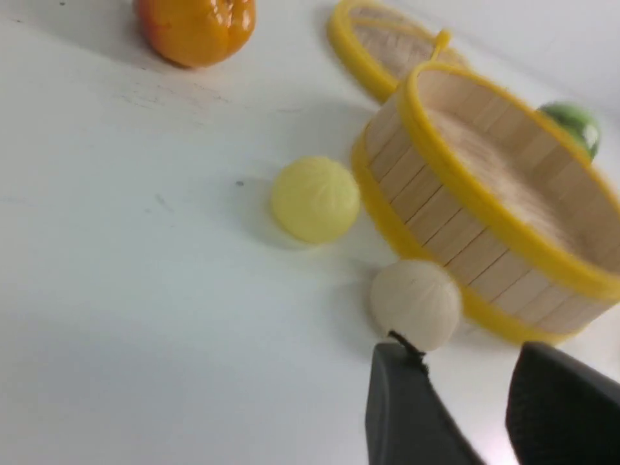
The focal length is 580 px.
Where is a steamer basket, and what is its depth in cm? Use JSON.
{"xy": [491, 202], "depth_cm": 35.0}
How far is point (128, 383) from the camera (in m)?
0.23
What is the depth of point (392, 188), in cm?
39.4
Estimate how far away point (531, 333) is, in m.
0.39
